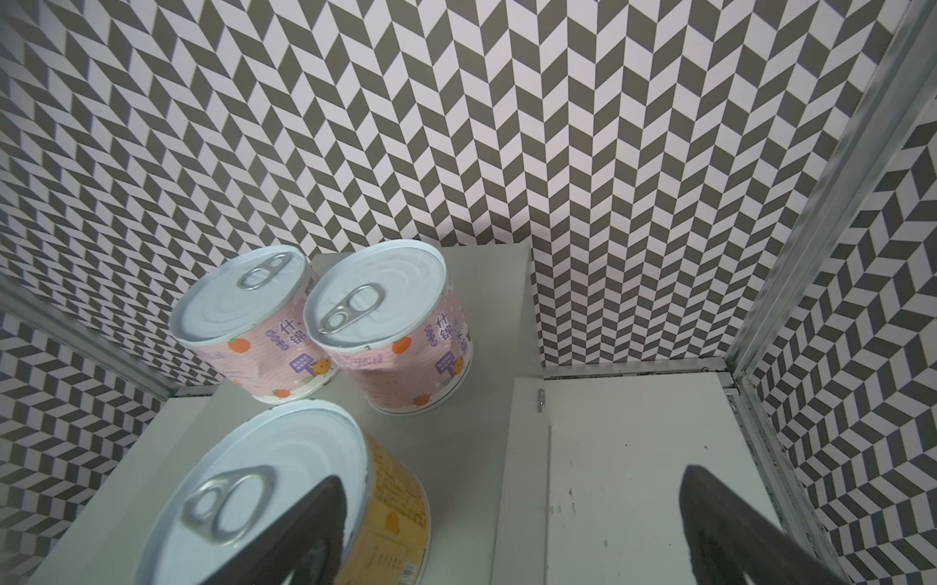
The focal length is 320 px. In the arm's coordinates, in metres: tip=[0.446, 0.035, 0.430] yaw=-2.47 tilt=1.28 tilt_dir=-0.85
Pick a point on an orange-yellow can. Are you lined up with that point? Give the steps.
Orange-yellow can: pixel (274, 496)
Going straight down, the gripper lands at: (501, 498)
Gap right in the picture ≈ -0.076 m
Gap up in the picture ≈ 0.004 m
Picture right, in the arm's axes = (cos(yaw), sin(yaw)) = (cos(-2.47), sin(-2.47)) = (-0.783, -0.622)
Picture up, in the arm's axes = (-sin(yaw), cos(yaw)) = (0.622, -0.783)
Move = gap right × picture right + gap up × picture up = -0.076 × (-0.783, -0.622) + 0.004 × (0.622, -0.783) = (0.062, 0.044) m
Target = tip + move = (0.446, 0.035) + (0.062, 0.044) = (0.508, 0.079) m
Length of the move = √(0.062² + 0.044²) = 0.076 m
Lined up (within 0.02 m)? 0.076 ≥ 0.02, so no
